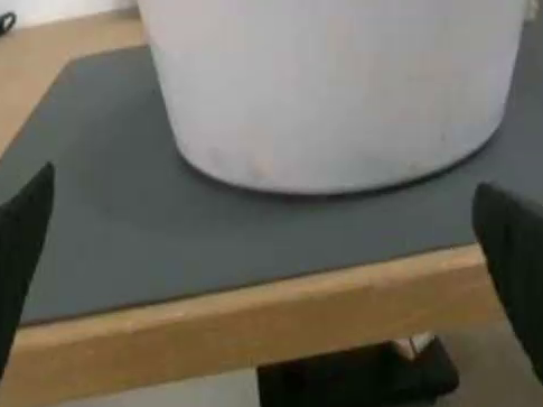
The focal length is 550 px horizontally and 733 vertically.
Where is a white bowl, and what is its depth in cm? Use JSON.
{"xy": [337, 22], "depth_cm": 22.0}
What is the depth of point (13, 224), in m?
0.113
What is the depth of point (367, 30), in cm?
22.2
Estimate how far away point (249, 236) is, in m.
0.255
